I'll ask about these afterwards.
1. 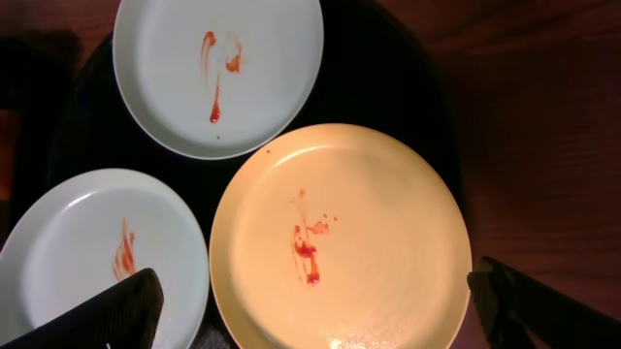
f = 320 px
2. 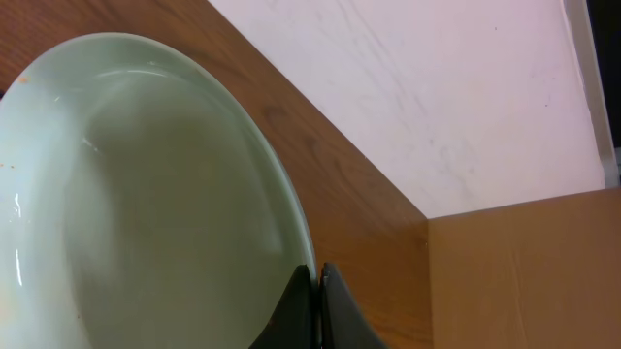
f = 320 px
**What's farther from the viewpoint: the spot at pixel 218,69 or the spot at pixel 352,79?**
the spot at pixel 352,79

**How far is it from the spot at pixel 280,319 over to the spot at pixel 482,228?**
768 mm

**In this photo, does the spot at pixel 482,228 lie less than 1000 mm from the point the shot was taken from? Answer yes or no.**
yes

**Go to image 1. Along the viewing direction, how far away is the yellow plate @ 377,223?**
228 mm

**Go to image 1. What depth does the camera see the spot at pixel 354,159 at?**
236 mm

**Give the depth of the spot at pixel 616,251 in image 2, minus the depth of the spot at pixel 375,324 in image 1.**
329 mm

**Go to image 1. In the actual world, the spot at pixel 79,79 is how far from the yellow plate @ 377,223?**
307 mm

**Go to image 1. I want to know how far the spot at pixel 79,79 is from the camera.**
299 mm

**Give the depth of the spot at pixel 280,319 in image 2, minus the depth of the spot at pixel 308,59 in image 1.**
-176 mm

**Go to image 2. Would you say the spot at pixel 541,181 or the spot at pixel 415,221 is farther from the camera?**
the spot at pixel 415,221

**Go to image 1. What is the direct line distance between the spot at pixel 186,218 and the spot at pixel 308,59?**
160 mm

